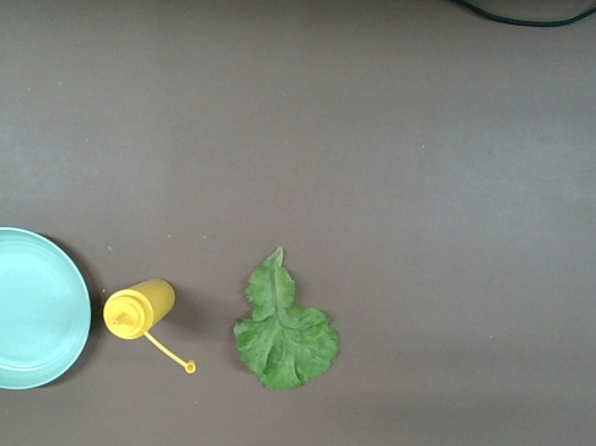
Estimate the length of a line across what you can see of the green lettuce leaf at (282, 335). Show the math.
Actual size ≈ 14.4 cm
Edges: (247, 281), (311, 378)
Size in pixels = √((311 - 247)² + (378 - 281)²) = 116 px
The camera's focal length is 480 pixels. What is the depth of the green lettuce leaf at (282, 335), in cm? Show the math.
Distance = focal length × actual size / size in pixels = 480 × 14.4 / 116 = 59.6 cm
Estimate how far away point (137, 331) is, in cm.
44.1
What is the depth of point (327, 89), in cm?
54.9
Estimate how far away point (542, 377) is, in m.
0.582
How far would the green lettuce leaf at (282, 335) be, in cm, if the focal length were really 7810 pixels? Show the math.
Distance = focal length × actual size / size in pixels = 7810 × 14.4 / 116 = 969.5 cm
